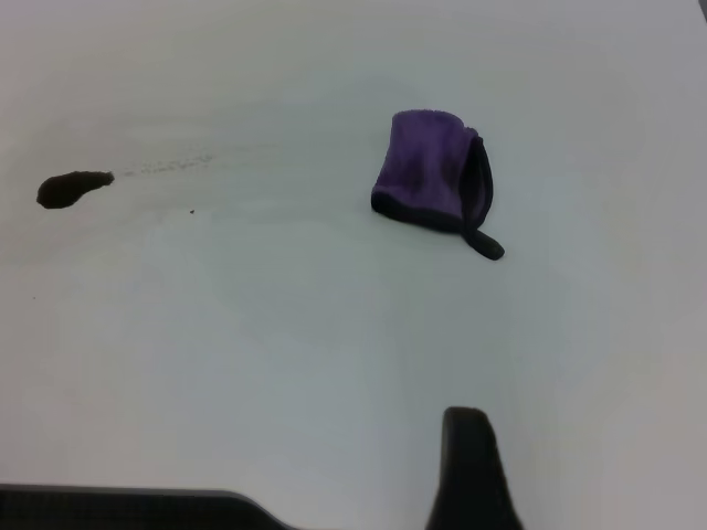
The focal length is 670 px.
<question>I need to know: is the spot at x=690, y=368 over 0.3 metres from the camera? Return a boolean.</question>
<answer>True</answer>
<question>I need to know: is the spot at x=688, y=137 over 2 metres from the camera? Return a boolean.</question>
<answer>False</answer>
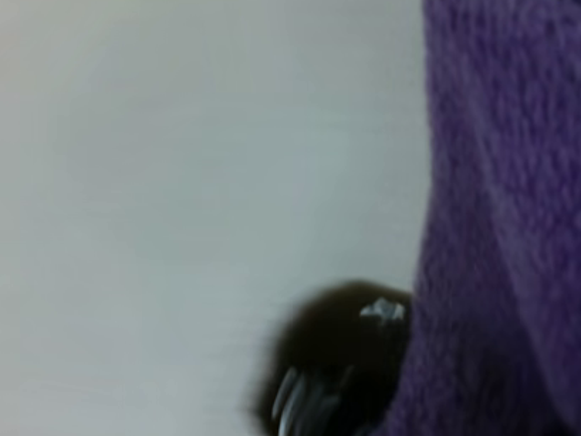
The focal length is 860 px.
<question>I need to know: is the spot at x=225, y=111 over 0.2 metres from the camera? Return a boolean.</question>
<answer>False</answer>
<question>I need to know: is the rag seen at x=577, y=267 over 0.04 metres from the camera? Return a boolean.</question>
<answer>True</answer>
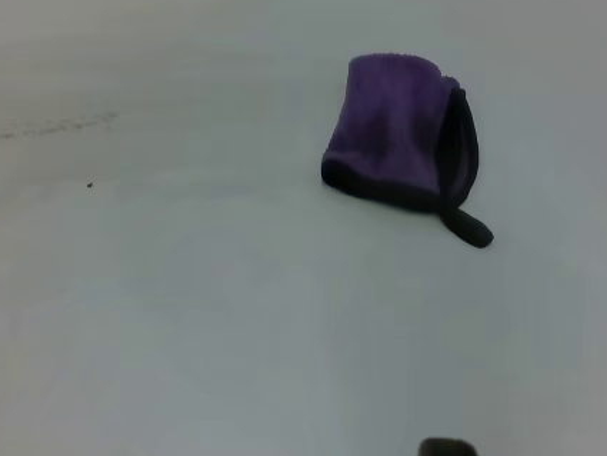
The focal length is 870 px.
<question>I need to know: is the rag seen at x=402, y=142 over 0.3 metres from the camera? Return a boolean.</question>
<answer>True</answer>
<question>I need to know: is the spot at x=402, y=79 over 0.4 metres from the camera? Return a boolean.</question>
<answer>True</answer>
